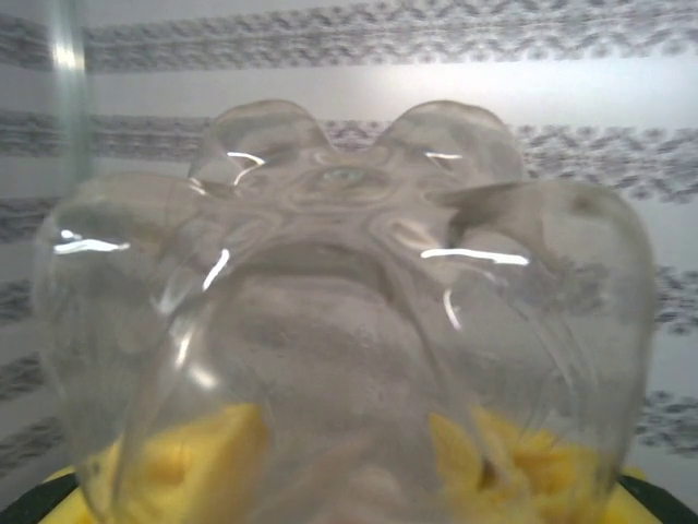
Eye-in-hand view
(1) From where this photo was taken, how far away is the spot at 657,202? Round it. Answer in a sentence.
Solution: It's about 17 inches away.
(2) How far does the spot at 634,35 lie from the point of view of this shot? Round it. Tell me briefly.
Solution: Roughly 16 inches from the viewpoint.
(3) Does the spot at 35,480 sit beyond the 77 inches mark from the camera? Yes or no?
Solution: No.
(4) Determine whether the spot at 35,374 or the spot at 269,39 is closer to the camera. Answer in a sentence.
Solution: The spot at 269,39 is closest.
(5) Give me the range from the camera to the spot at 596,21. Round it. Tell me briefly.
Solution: Roughly 17 inches.
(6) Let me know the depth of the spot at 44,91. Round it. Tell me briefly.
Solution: Approximately 27 inches.
